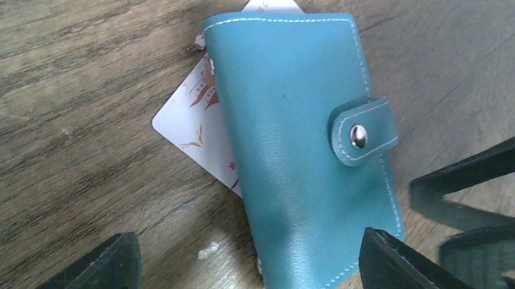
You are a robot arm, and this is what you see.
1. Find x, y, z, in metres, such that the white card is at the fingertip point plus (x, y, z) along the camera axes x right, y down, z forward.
-0.022, -0.038, 0.026
